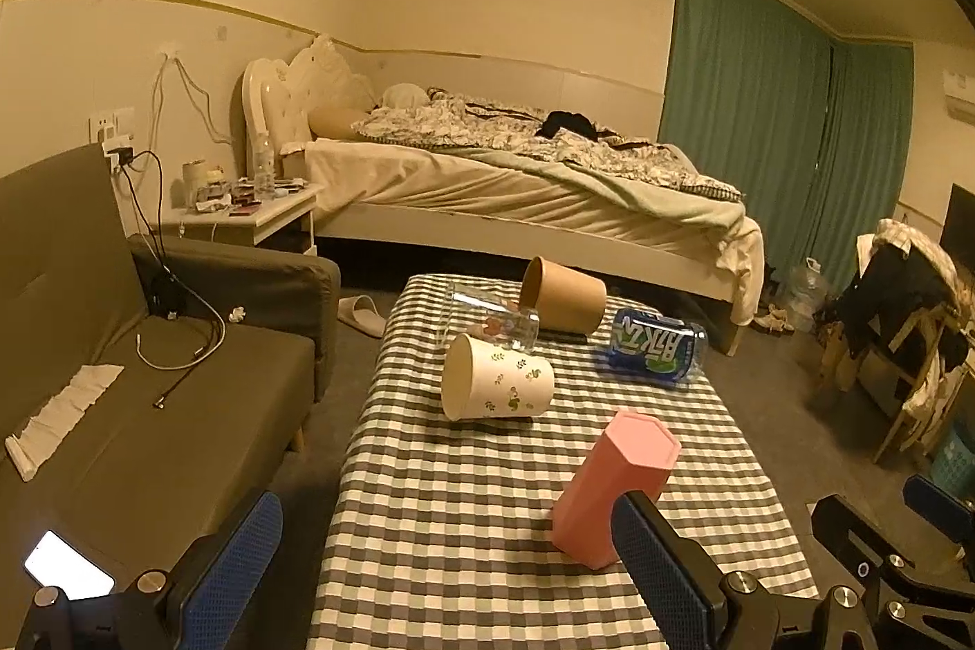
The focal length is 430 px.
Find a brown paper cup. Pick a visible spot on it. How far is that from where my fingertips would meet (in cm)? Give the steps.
Where the fingertips would meet: at (444, 486), depth ≈ 13.1 cm
Brown paper cup: at (570, 302), depth ≈ 46.6 cm
Ahead = object depth − fingertip depth = 46.6 − 13.1 = 33.5 cm
Right of the fingertips ≈ 14.3 cm
Down from the fingertips ≈ -11.8 cm
Distance = √(ahead² + right² + down²) = √(33.5² + 14.3² + (-11.8)²) = 38.3 cm
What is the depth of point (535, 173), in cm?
134.9
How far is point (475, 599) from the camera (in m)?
0.233
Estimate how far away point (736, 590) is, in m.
0.062
